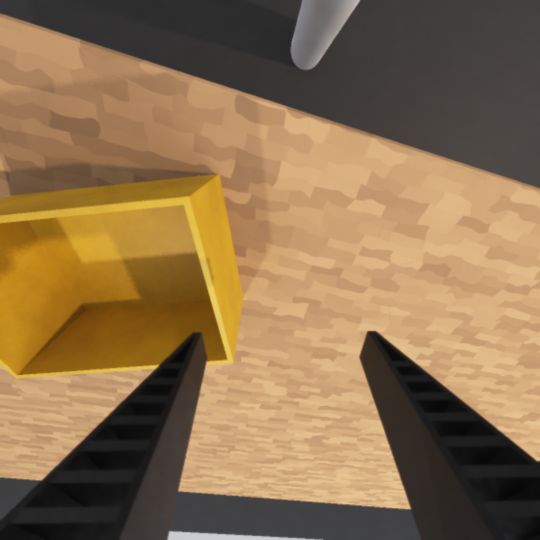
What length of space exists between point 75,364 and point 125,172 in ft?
0.56

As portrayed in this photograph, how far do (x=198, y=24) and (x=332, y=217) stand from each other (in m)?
0.77

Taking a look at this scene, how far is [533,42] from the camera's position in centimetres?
63.1

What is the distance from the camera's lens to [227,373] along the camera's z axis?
32.8cm

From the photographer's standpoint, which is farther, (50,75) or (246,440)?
(246,440)

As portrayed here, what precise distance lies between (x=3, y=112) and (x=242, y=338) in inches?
11.52

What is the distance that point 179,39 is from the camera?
0.62m

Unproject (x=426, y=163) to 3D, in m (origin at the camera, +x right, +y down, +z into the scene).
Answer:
(0.132, -0.090, 0.191)

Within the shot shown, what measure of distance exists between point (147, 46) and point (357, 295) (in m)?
0.86

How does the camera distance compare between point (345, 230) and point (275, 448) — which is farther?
point (275, 448)

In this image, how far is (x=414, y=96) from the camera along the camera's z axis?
0.69 m

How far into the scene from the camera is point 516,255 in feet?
0.77

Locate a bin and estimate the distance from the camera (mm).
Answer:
(116, 277), 241 mm

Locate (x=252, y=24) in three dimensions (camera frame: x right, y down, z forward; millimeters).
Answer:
(-48, -657, 607)

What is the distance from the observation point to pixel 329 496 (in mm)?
581

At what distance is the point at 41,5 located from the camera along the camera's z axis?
585mm

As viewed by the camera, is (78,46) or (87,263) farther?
(87,263)

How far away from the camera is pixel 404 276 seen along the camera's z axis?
24.8 centimetres
